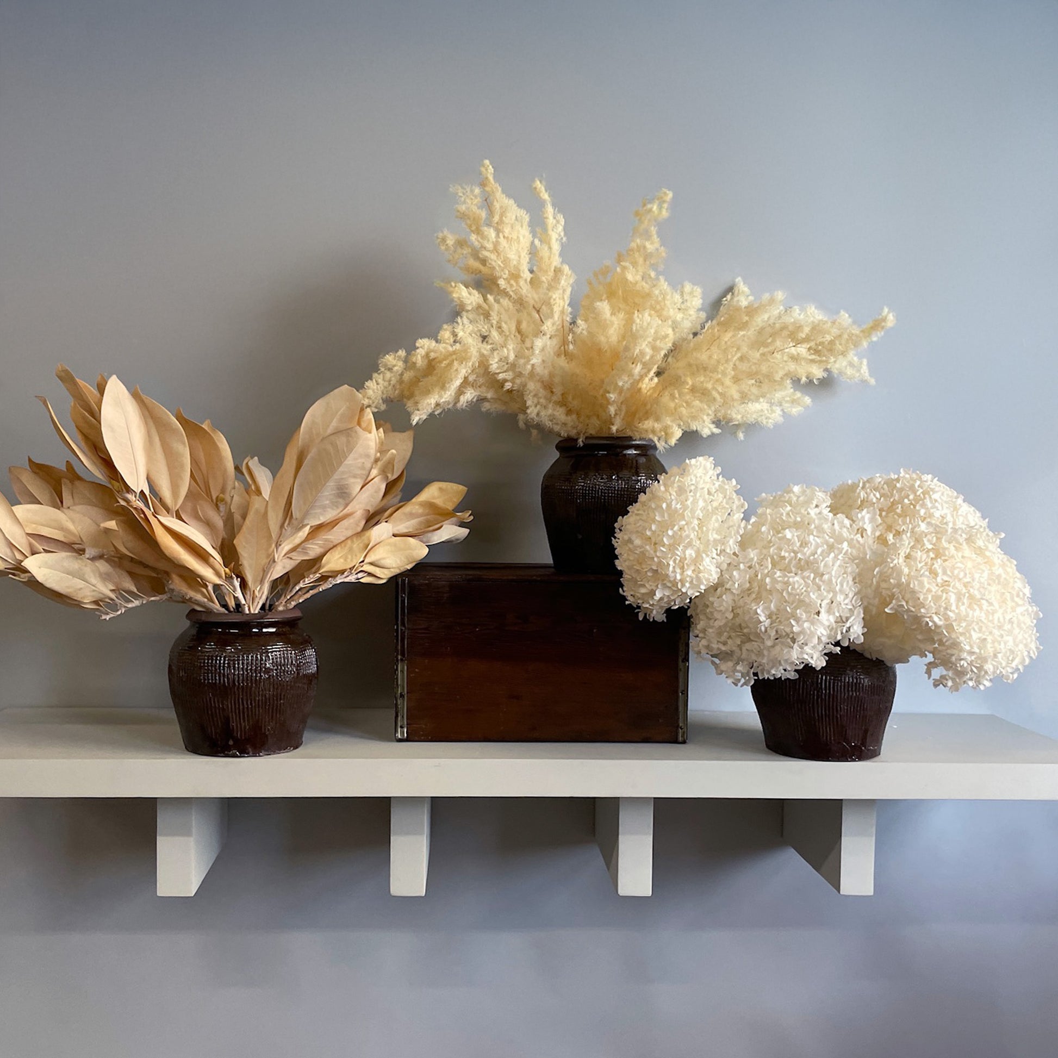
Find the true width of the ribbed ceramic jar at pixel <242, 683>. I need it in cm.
Close to 19.1 cm.
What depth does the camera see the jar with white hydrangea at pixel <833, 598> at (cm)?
Approximately 169.6 cm.
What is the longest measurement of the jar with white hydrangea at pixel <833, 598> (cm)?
About 50.7 cm.
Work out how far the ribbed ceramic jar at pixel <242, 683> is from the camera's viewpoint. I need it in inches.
I'd say 68.8 in.
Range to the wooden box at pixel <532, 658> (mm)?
Depth: 1829 mm.
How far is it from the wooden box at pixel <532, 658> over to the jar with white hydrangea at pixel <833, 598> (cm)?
Looks like 39.3 cm.
